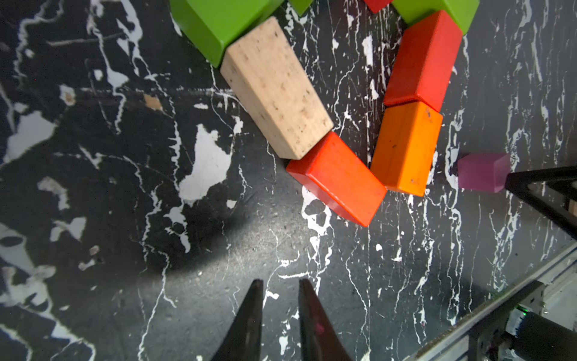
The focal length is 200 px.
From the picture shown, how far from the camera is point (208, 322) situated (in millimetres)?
126

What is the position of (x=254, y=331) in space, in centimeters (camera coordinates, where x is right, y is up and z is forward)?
(-0.9, -4.7, 6.6)

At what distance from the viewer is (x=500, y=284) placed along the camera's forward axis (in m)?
0.282

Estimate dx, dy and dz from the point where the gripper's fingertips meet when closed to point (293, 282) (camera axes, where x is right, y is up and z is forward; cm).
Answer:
(0.8, -2.1, 5.2)

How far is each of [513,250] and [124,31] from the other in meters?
0.475

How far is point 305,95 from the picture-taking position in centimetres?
10.5

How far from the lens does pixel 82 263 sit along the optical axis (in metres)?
0.099

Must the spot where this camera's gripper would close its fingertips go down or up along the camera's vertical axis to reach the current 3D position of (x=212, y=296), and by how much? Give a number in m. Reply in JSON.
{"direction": "down", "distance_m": 0.019}

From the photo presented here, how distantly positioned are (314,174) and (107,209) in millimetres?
107

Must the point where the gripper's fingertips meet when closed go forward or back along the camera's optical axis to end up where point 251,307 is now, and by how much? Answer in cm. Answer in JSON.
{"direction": "back", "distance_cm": 2.1}

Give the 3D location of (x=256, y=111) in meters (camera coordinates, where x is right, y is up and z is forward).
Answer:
(-0.014, 0.033, 0.109)

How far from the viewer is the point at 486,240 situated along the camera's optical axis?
0.252 m

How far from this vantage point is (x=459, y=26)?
0.473ft

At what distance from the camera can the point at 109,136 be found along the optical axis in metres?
0.098

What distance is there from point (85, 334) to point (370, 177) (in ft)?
0.571

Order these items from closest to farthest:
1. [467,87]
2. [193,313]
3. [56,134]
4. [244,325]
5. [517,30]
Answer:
[244,325]
[56,134]
[193,313]
[467,87]
[517,30]

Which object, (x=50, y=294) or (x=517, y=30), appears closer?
(x=50, y=294)

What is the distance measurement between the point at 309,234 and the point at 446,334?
0.239 metres

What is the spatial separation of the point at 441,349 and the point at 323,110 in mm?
308

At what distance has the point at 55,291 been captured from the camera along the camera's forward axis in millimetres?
96

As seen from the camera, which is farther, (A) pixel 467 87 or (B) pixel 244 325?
(A) pixel 467 87

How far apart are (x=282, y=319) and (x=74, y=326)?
11.7cm

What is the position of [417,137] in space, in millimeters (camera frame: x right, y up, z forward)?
(93, 26, 138)

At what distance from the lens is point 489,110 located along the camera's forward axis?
0.223 m

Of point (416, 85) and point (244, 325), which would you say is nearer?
point (244, 325)

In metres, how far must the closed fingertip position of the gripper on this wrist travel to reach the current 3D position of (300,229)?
0.053

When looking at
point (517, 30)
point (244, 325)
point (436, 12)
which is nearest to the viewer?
point (244, 325)
